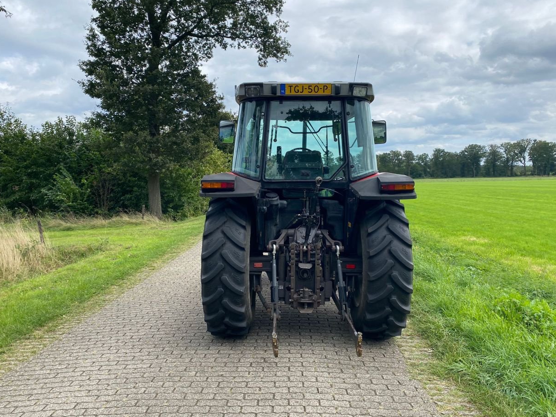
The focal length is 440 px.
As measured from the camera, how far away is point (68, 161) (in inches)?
835

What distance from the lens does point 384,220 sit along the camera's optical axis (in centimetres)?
425

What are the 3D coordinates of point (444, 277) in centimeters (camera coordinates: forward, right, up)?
(711, 272, -113)

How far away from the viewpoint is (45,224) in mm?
18864

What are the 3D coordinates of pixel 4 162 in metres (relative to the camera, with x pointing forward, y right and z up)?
(21.47, -13.30, 2.22)

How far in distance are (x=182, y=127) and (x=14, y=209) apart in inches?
378

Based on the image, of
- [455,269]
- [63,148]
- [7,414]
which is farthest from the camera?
[63,148]

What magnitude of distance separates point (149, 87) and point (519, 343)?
15613mm

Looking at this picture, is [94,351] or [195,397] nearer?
[195,397]

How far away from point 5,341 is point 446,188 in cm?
5942

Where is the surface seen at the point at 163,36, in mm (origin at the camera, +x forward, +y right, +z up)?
(17968, -4660, 6995)

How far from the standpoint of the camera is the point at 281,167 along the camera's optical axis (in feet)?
15.0

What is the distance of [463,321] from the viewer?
179 inches

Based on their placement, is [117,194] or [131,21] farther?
[117,194]

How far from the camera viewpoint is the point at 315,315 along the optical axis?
17.3 feet

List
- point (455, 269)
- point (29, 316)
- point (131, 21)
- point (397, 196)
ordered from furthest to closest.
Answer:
point (131, 21) → point (455, 269) → point (29, 316) → point (397, 196)

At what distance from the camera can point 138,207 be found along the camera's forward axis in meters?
21.6

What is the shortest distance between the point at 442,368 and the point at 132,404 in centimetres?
248

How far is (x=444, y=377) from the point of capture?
3497 mm

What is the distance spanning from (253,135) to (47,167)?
19.8 metres

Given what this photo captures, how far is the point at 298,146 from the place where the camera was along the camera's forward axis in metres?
4.58

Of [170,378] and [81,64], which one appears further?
[81,64]

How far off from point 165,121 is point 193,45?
361 cm
